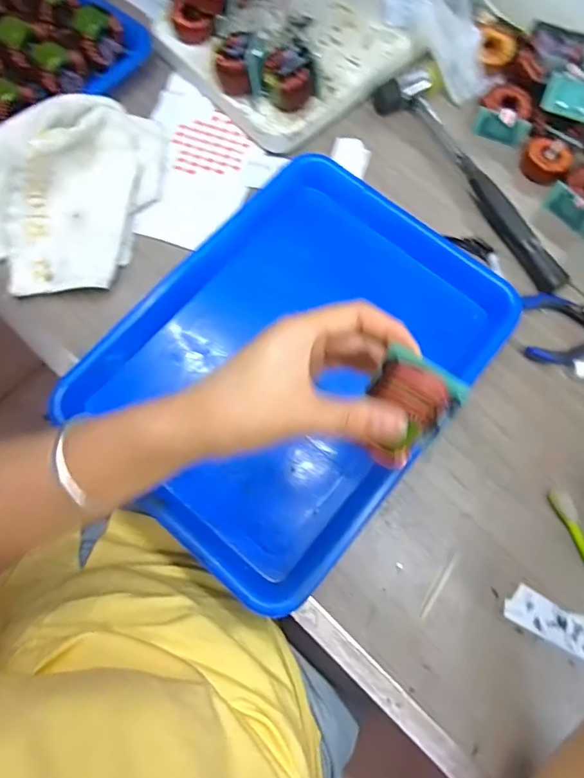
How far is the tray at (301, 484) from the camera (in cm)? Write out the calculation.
Edge pixels: (424, 224), (160, 523)
Actual size ≈ 33.0 cm
Size in pixels = √((424 − 160)² + (523 − 224)²) = 399 px
Focal length ≈ 470 px
Distance = focal length × actual size / size in pixels = 470 × 33.0 / 399 = 38.9 cm
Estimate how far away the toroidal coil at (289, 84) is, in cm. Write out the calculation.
Edge pixels: (289, 48), (289, 112)
Actual size ≈ 6.0 cm
Size in pixels = 112 − 48 = 64 px
Distance = focal length × actual size / size in pixels = 470 × 6.0 / 64 = 44.1 cm
